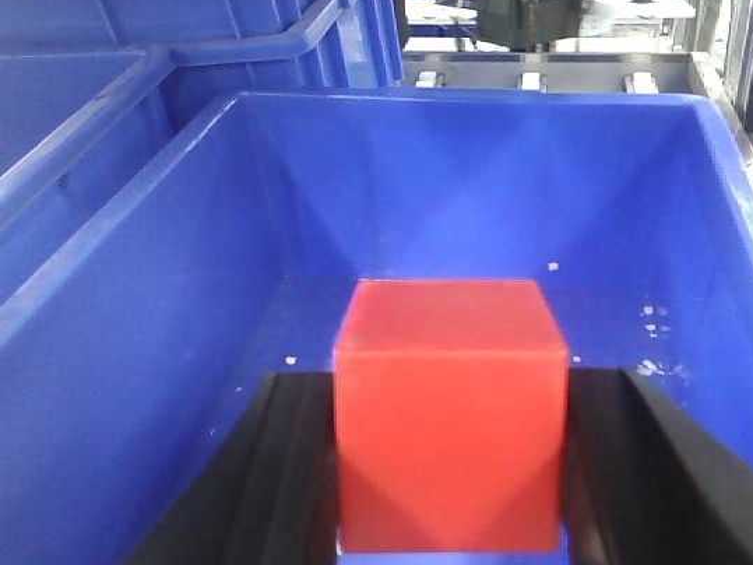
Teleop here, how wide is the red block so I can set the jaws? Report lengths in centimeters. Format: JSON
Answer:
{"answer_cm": 3.5}
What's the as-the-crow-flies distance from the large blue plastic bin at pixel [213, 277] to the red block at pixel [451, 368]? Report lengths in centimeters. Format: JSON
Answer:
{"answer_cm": 39.9}
